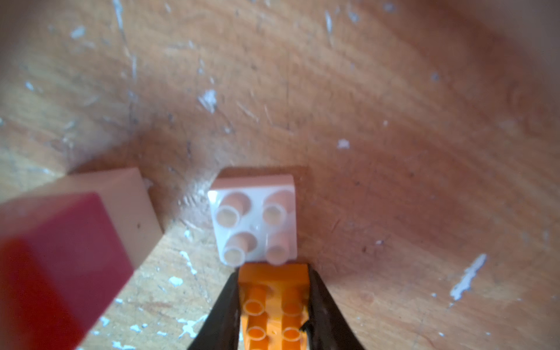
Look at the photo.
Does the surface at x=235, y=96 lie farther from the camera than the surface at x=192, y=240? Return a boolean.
false

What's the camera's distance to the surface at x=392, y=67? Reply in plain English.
6.4 centimeters, roughly.

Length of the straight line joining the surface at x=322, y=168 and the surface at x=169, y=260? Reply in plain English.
Approximately 8.2 centimeters.

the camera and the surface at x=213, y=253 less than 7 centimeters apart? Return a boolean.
false

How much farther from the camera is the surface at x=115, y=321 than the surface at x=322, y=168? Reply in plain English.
Approximately 3.5 centimeters.

